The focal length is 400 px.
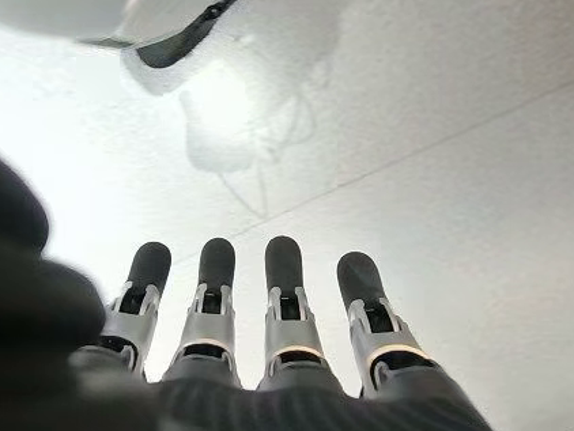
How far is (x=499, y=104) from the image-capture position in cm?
63.2

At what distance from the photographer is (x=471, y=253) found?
0.721m

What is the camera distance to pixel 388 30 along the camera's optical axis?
0.571 m

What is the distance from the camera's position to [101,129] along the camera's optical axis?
544 millimetres

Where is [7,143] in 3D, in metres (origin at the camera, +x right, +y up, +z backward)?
(-0.391, 0.104, -0.523)

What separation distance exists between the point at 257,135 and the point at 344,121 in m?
0.122

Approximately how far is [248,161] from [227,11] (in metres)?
0.189

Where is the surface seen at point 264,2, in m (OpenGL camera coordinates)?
(-0.031, 0.263, -0.531)

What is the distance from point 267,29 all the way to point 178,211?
274mm

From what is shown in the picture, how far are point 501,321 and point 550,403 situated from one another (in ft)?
0.899

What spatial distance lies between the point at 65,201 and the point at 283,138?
0.338 metres

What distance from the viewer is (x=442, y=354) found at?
80.0cm

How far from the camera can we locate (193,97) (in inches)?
21.78

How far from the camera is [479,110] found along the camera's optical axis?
0.631m

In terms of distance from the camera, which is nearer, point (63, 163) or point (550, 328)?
point (63, 163)

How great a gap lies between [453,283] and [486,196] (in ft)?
0.509

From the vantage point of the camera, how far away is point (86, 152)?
0.550 metres

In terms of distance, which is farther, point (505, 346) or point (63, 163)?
point (505, 346)

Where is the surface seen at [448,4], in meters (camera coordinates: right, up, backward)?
(0.195, 0.259, -0.572)

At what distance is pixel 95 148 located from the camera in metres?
0.551
